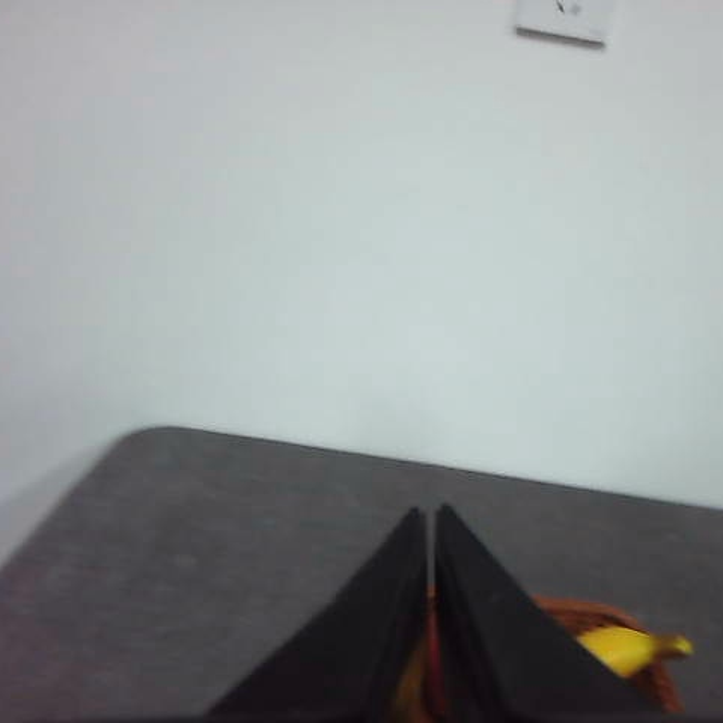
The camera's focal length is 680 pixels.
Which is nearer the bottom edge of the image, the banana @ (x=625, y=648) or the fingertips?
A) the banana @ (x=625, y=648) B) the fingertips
A
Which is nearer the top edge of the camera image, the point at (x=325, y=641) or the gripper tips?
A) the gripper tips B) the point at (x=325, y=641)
A
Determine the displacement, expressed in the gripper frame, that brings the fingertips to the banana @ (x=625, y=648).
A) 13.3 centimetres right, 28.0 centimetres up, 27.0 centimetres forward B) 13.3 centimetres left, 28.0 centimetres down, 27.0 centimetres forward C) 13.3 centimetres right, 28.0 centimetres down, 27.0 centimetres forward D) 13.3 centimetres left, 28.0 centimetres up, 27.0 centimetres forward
C
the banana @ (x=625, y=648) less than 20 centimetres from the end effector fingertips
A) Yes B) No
B
